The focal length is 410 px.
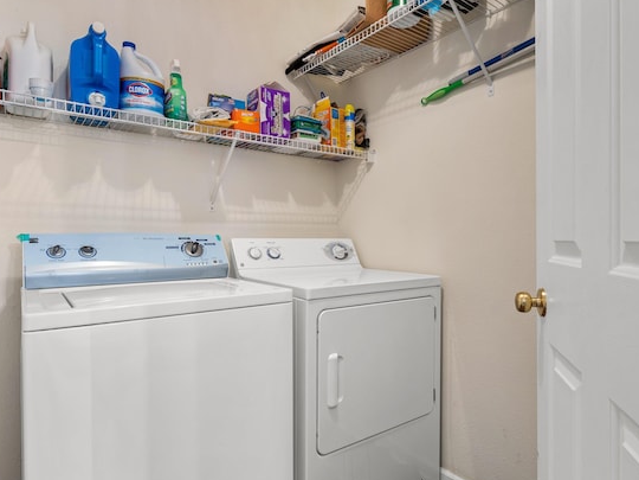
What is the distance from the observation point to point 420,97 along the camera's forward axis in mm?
1999

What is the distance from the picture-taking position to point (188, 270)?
180cm

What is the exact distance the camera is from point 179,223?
1.99m

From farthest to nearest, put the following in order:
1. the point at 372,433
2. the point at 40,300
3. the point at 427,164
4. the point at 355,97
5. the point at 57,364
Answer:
the point at 355,97, the point at 427,164, the point at 372,433, the point at 40,300, the point at 57,364

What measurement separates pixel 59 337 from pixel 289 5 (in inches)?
82.2

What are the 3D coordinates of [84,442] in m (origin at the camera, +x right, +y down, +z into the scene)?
(-0.60, 0.52, 1.08)

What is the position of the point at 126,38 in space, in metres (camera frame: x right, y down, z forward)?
(-0.86, -0.90, 1.86)

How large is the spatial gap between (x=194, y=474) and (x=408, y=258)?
1.32 m

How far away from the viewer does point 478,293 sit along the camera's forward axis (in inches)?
68.1

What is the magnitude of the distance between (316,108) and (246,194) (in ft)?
2.00

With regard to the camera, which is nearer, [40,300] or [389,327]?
[40,300]

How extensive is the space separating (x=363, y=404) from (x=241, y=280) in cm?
74

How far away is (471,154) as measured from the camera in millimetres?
1752

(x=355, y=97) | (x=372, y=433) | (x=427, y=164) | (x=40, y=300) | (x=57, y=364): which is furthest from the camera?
(x=355, y=97)

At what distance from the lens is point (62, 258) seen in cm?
156

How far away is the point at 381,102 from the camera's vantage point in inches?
87.8

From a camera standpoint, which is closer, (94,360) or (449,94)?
(94,360)

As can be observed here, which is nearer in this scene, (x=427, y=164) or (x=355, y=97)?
(x=427, y=164)

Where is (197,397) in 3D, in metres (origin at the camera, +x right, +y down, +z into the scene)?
(-0.36, 0.47, 1.23)

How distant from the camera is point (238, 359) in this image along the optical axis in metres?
1.30

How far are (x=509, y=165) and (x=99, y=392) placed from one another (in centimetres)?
159

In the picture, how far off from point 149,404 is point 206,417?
17 cm

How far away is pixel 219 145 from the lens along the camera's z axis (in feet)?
6.92
